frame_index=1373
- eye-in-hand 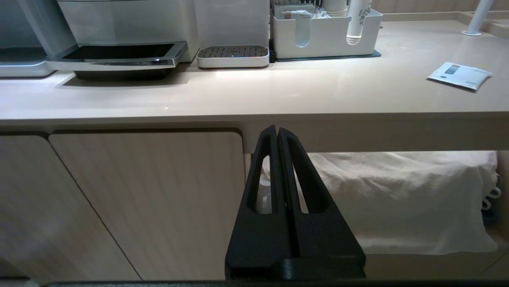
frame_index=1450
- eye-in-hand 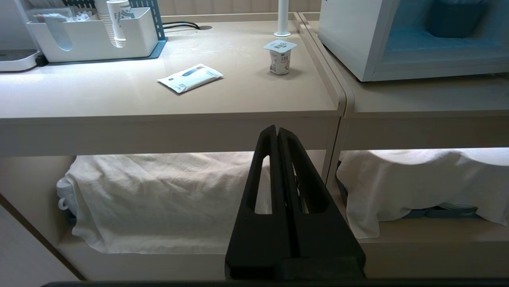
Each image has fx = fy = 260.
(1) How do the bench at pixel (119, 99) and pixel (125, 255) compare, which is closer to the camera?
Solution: The bench at pixel (119, 99).
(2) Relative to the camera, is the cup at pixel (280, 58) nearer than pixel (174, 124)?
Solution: Nope.
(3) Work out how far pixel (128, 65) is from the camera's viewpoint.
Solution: 69.0 cm.
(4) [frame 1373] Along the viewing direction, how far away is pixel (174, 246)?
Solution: 78.6 cm.
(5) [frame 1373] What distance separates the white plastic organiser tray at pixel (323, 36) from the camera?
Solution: 67.7 cm.
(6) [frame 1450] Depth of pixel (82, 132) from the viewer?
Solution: 51.4 cm.
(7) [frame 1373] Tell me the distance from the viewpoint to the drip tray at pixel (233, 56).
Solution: 66.2 cm.
